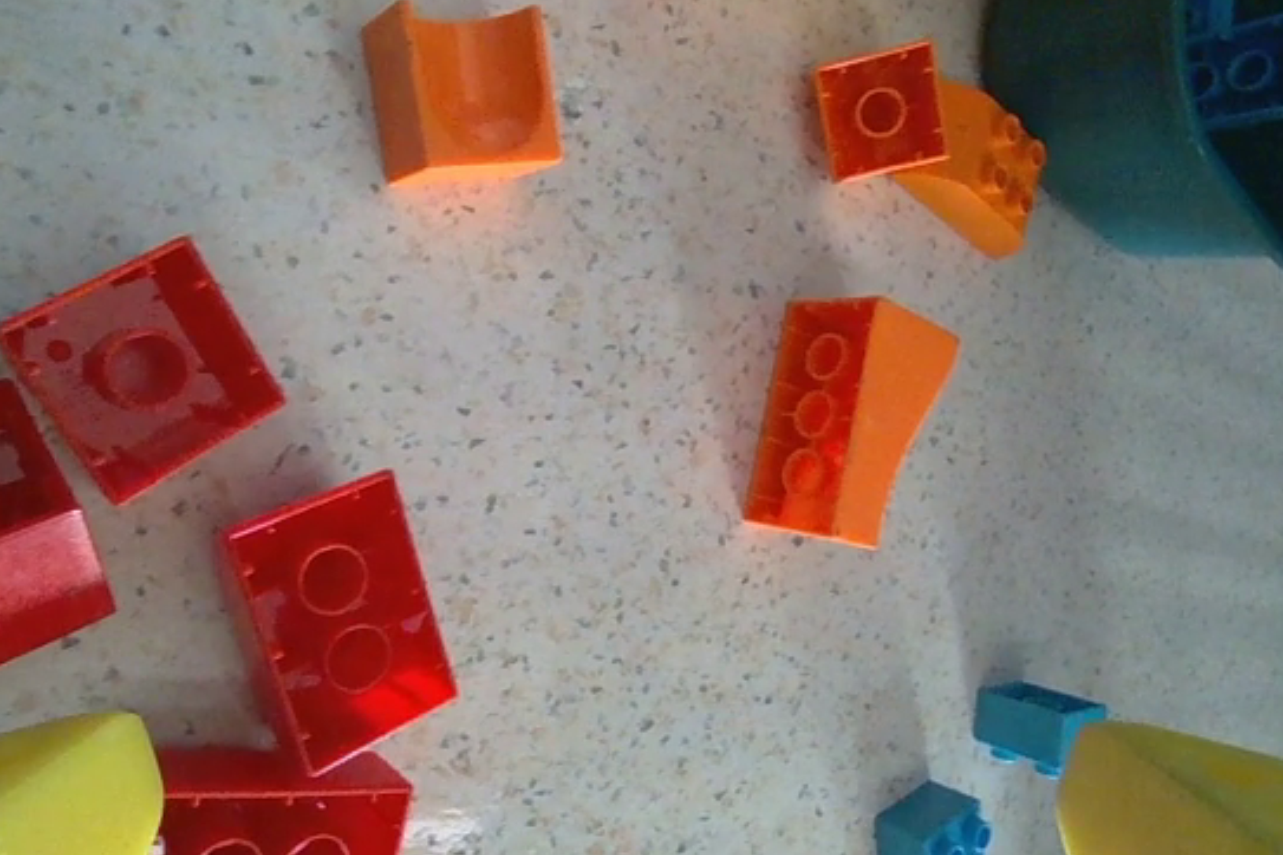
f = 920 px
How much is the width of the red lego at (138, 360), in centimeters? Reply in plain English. The red lego at (138, 360) measures 3.1cm across.
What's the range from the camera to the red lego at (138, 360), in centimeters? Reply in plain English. The red lego at (138, 360) has a depth from the camera of 14.4cm.
